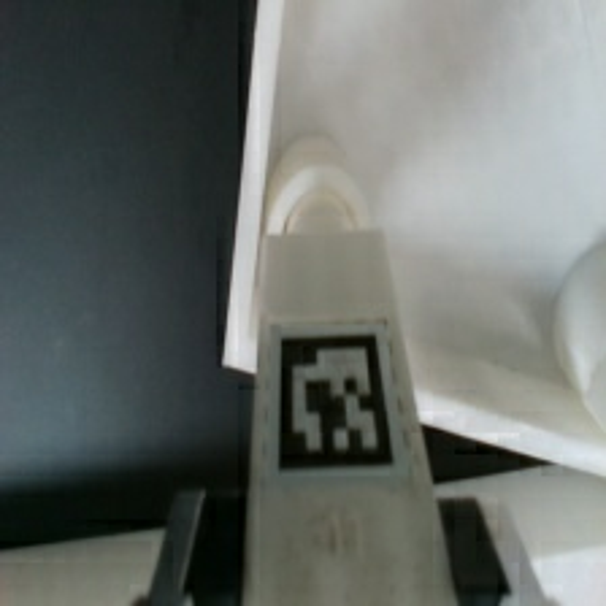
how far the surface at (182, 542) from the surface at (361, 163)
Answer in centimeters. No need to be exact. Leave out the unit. 10
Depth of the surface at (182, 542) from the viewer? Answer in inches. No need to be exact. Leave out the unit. 3
